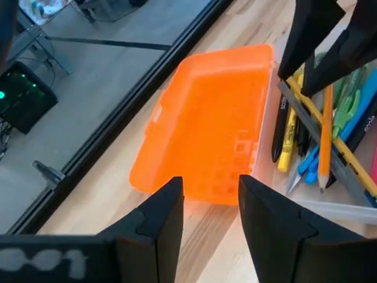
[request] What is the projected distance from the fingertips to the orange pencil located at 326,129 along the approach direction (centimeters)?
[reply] 11.8
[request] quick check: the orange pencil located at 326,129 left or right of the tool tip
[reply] right
